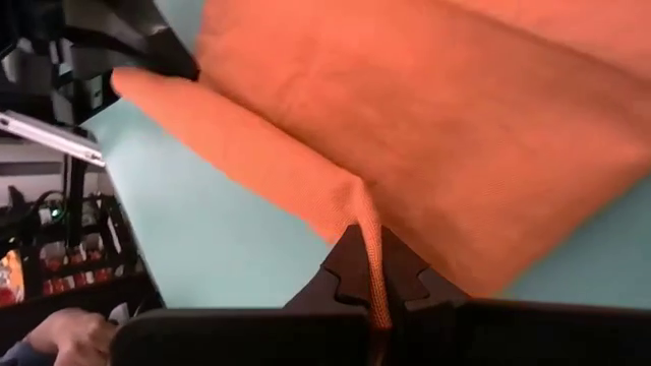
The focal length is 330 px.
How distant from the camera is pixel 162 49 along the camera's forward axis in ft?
0.725

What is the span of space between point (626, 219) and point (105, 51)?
0.305m

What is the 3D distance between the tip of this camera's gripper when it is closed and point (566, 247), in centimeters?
7.5

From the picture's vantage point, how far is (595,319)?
34mm

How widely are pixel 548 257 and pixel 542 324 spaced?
0.105 metres

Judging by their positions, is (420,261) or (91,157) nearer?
(420,261)

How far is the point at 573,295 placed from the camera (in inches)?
4.55

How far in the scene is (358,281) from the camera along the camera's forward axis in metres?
0.069

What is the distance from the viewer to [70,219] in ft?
1.662

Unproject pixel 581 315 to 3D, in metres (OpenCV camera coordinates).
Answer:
(0.027, 0.014, 0.035)

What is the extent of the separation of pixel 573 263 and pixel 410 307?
0.304ft

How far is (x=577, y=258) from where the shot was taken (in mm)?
115

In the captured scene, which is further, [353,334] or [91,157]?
[91,157]

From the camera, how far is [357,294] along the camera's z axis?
0.063 metres

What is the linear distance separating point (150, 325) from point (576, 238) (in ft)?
0.438

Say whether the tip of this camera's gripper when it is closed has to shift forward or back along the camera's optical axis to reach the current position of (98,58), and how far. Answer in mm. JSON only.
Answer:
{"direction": "forward", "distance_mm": 127}

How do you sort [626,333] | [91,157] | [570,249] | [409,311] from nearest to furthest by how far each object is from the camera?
[626,333]
[409,311]
[570,249]
[91,157]

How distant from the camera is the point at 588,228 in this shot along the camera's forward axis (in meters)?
0.113

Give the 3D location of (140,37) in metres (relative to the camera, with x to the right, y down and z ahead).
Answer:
(-0.124, -0.098, 0.217)

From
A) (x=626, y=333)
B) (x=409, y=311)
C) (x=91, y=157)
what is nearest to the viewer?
(x=626, y=333)

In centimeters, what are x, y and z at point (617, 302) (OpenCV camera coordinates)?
(9.5, 3.9, 10.8)

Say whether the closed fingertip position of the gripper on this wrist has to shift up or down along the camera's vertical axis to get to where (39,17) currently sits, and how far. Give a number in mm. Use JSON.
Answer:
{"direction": "up", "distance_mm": 127}

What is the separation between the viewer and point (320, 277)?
7.0 centimetres

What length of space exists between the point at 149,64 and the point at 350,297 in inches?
8.99

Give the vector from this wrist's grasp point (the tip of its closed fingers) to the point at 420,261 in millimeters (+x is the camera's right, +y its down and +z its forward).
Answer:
(11, -1, -33)

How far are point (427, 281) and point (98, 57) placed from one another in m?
0.274

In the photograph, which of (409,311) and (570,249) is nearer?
(409,311)
